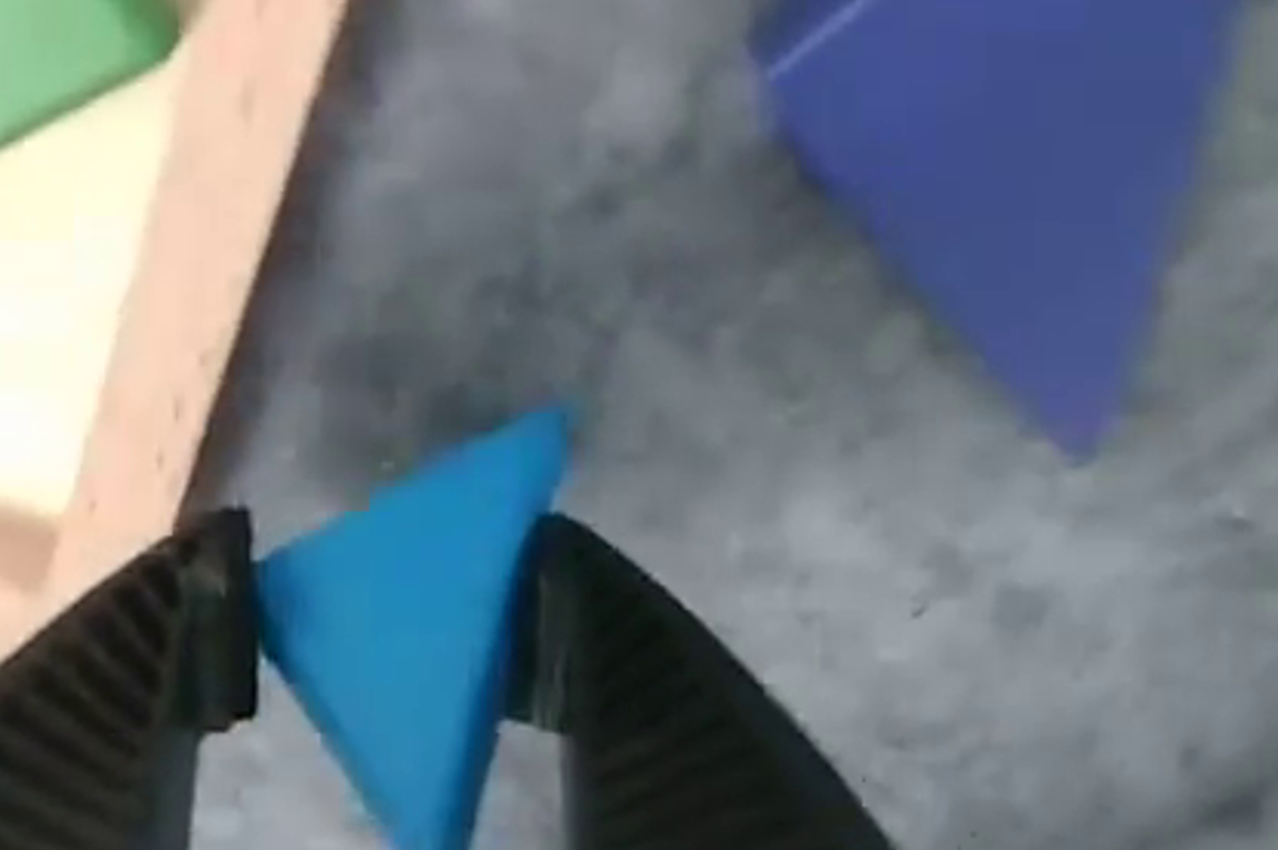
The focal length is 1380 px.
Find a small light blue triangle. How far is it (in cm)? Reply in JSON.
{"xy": [404, 632], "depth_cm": 11.5}
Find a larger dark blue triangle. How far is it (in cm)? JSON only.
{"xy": [1051, 140], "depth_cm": 10.4}
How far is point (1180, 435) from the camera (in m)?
0.126
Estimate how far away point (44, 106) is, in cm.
10.3
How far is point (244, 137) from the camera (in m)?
0.105
